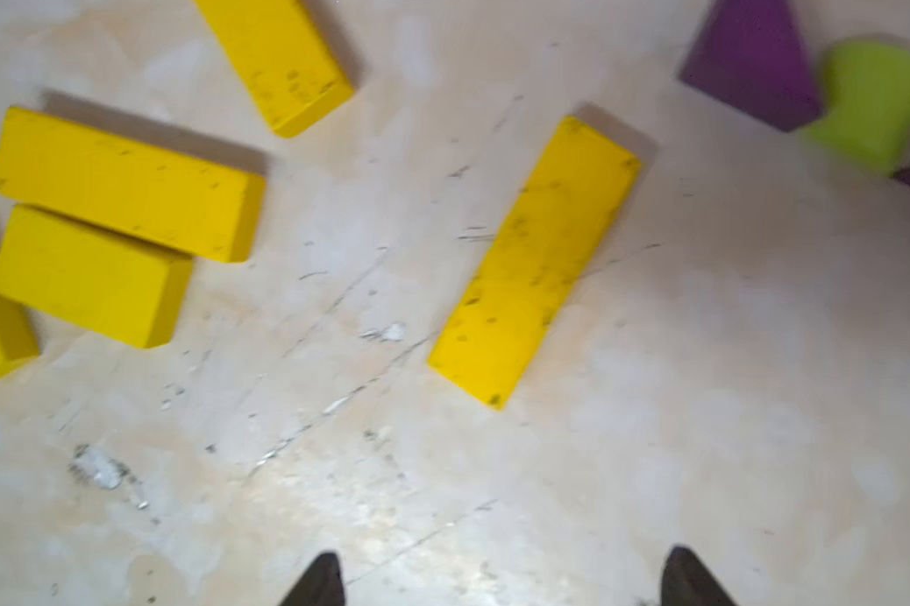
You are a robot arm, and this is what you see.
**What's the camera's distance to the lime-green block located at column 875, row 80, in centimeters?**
The lime-green block located at column 875, row 80 sits 18.6 centimeters from the camera.

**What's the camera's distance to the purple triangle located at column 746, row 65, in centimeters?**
The purple triangle located at column 746, row 65 sits 17.8 centimeters from the camera.

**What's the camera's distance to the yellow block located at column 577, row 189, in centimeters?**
The yellow block located at column 577, row 189 sits 19.5 centimeters from the camera.

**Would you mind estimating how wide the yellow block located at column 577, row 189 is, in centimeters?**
In reality, the yellow block located at column 577, row 189 is 2.9 centimeters wide.

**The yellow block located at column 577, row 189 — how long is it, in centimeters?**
Tip to tip, the yellow block located at column 577, row 189 measures about 9.0 centimeters.

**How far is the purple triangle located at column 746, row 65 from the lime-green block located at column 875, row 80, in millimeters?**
The purple triangle located at column 746, row 65 and the lime-green block located at column 875, row 80 are 45 millimeters apart.

